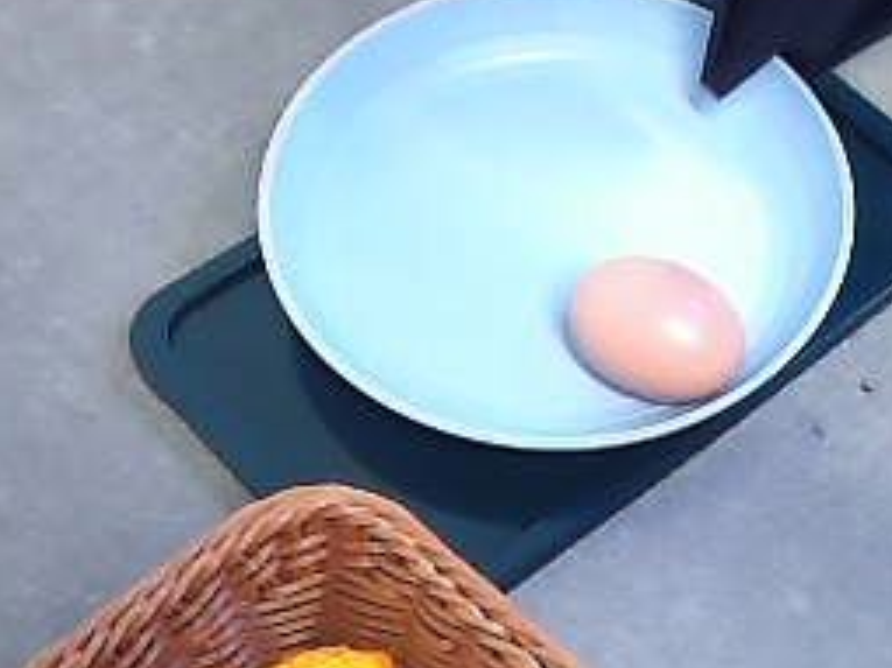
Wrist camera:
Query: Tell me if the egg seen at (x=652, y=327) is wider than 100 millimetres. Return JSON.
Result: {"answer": false}
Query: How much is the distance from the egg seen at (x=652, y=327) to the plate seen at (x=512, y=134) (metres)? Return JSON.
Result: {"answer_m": 0.129}
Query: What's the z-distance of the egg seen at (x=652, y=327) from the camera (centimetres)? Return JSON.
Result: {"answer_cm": 51.3}
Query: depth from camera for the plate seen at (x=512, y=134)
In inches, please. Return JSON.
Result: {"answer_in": 23.5}
